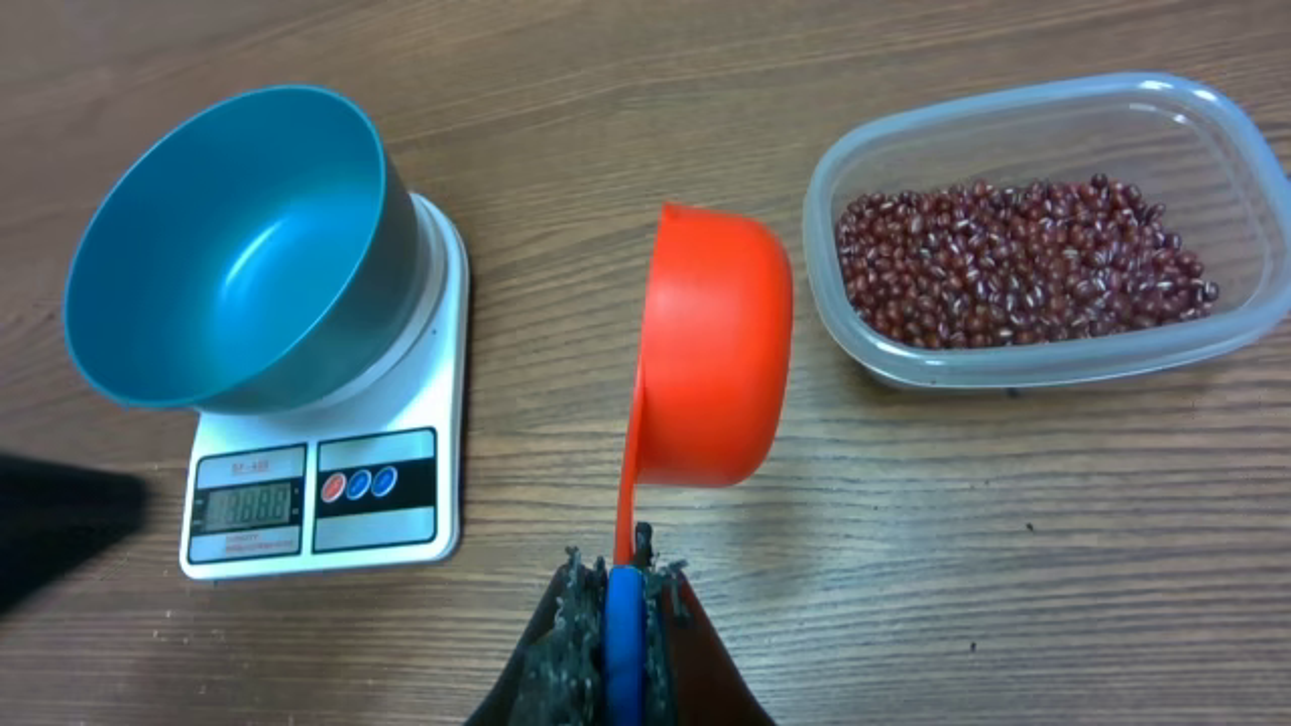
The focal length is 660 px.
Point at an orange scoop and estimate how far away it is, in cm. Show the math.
Position in the image: (719, 291)
Edge pixels: (636, 382), (782, 402)
Span in the image = sqrt((782 - 636)**2 + (402 - 382)**2) = 147 px
Actual span ~ 2.9 cm
Depth = focal length * actual span / span in the image = 660 * 2.9 / 147 = 13.0 cm
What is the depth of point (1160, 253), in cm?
26.0
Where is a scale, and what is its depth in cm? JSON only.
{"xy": [325, 476], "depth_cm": 32.6}
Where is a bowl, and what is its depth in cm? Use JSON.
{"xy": [1144, 128], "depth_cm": 25.8}
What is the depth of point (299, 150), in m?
0.35
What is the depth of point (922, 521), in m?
0.27
